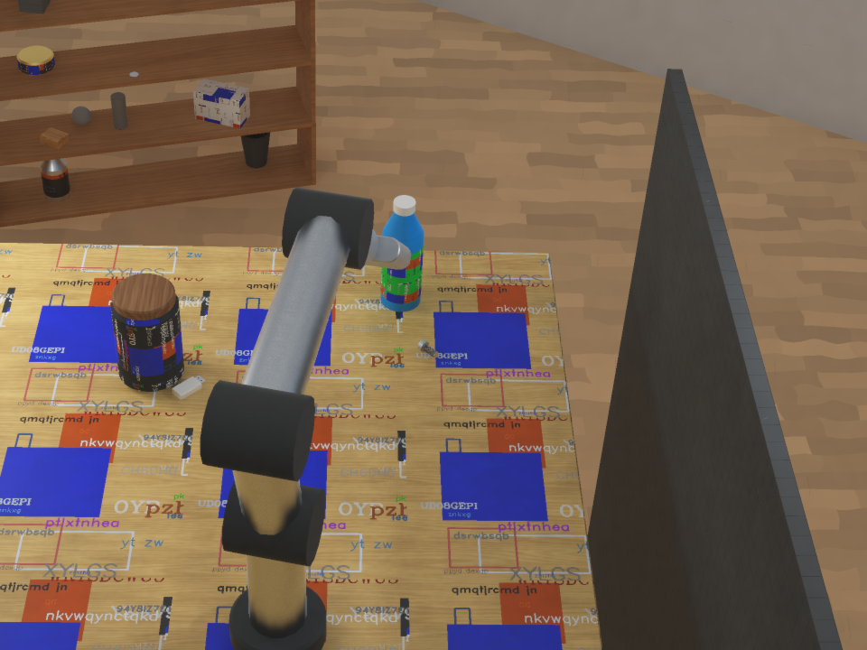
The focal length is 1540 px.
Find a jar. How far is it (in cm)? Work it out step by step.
Position in the image: (147, 332)
Opposite edges: (141, 273), (154, 391)
Span in pixels = sqrt((154 - 141)^2 + (391 - 273)^2) = 119 px
True span ≈ 15.6 cm
Depth = focal length * true span / span in pixels = 1540 * 15.6 / 119 = 201.9 cm
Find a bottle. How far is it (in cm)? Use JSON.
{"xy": [407, 280], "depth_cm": 212.5}
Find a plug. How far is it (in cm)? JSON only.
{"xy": [188, 387], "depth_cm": 201.5}
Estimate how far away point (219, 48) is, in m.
3.741
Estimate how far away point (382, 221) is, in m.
3.861
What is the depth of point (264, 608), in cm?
165.9
